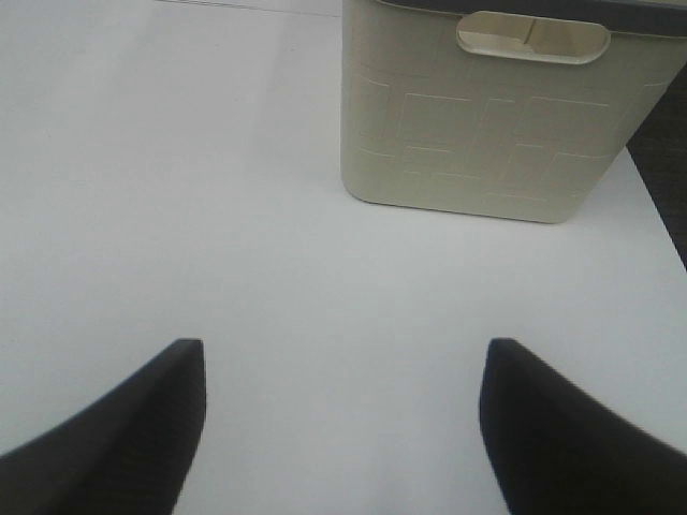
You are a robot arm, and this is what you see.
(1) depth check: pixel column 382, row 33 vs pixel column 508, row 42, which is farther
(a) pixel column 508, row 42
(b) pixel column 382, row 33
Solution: a
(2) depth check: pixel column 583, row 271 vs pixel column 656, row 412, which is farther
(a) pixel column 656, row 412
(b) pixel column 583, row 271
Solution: b
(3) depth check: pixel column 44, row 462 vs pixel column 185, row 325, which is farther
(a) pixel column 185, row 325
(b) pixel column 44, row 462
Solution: a
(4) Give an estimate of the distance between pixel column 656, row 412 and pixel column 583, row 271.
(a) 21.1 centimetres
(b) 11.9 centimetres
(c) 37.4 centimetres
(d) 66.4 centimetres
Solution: b
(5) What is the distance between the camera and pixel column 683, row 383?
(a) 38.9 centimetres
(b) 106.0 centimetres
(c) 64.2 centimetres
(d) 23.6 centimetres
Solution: a
